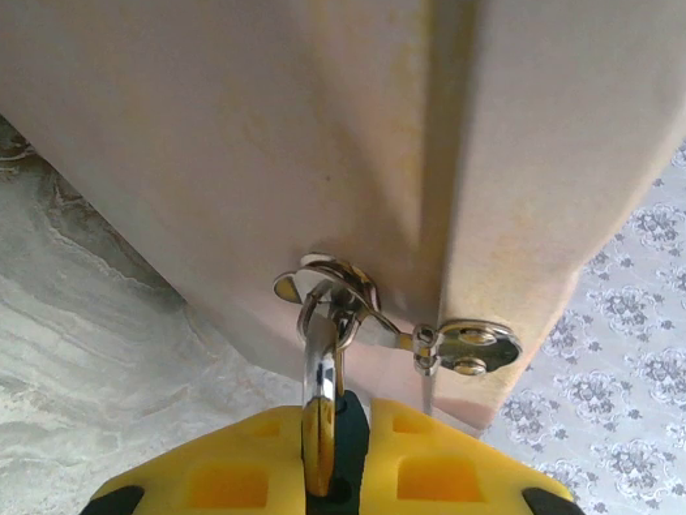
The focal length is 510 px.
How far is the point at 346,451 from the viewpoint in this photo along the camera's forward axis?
0.08 metres

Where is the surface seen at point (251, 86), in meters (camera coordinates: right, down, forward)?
(-0.011, -0.020, 0.057)

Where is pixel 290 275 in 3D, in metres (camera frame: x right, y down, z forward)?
(-0.010, 0.003, 0.092)

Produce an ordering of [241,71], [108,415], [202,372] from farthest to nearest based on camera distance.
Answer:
[202,372], [108,415], [241,71]

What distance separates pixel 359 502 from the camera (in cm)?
6.7

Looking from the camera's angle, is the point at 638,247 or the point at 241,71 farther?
the point at 638,247

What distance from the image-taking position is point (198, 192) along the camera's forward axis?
84 mm

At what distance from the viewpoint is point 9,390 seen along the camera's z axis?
0.12 metres

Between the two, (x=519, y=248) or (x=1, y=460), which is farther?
(x=1, y=460)

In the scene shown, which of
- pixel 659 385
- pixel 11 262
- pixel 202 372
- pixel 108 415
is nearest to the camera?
pixel 11 262

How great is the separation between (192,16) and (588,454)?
2.315 feet

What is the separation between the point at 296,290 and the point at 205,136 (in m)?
0.04

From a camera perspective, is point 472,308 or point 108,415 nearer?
point 472,308

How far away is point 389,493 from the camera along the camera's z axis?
6.2cm

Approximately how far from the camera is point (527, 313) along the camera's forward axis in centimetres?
7.0

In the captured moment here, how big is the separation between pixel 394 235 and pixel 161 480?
4.3 centimetres

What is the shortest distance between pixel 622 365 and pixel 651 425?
0.07 meters

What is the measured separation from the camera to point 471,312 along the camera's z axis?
2.90 inches

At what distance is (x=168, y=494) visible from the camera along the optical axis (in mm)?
61

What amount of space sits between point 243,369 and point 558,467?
21.06 inches

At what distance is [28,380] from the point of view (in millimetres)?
130

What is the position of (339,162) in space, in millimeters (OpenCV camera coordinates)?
(0, -12, 63)

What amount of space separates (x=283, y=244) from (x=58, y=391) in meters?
0.10
